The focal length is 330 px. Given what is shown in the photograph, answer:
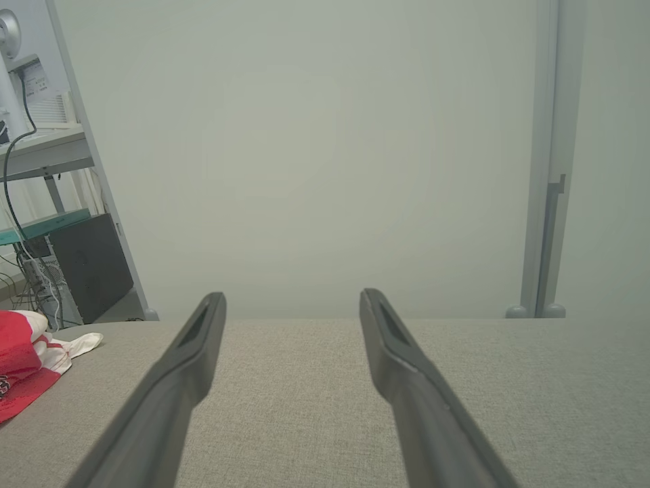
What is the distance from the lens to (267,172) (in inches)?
28.80

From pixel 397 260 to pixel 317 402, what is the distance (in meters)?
0.468

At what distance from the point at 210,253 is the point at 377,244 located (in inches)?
16.05

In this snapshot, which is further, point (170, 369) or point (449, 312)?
point (449, 312)

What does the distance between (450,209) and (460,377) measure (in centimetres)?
42.1

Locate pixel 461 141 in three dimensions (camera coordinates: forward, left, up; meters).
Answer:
(0.650, -0.245, 0.183)

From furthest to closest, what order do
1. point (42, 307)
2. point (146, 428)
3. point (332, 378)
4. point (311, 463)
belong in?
1. point (42, 307)
2. point (332, 378)
3. point (311, 463)
4. point (146, 428)

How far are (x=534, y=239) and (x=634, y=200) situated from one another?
6.28 inches

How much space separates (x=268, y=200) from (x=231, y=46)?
30.7cm

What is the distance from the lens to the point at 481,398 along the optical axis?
11.76 inches

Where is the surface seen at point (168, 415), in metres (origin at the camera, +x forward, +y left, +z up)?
(0.061, 0.031, -0.034)

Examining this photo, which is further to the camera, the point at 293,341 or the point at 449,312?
the point at 449,312

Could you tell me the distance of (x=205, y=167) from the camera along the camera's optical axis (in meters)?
0.754

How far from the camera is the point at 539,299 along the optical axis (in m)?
0.701

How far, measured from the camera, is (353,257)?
29.45 inches

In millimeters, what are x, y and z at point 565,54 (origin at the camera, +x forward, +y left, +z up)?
(584, -382, 301)

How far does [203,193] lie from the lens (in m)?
0.773

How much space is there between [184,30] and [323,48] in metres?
0.286

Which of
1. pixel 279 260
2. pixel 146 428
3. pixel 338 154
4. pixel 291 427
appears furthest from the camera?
pixel 279 260

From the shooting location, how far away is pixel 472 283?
0.716 m

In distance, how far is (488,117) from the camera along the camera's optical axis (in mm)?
631

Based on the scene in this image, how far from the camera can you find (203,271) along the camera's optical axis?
0.837 m
